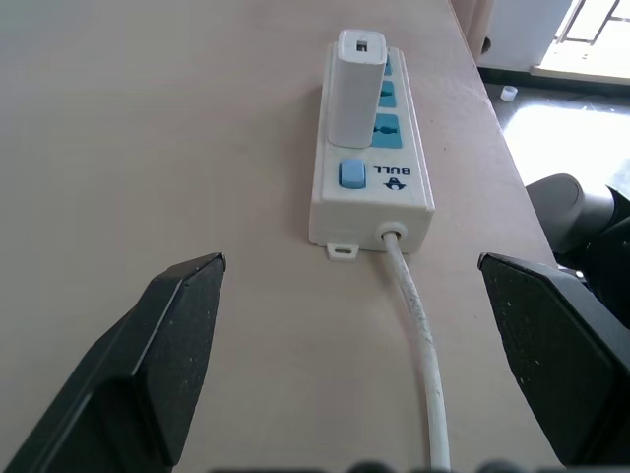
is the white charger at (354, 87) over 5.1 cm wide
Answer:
Nope.
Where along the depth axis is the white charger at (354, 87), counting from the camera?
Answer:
About 6.9 in.
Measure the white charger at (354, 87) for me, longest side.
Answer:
About 2.2 in.
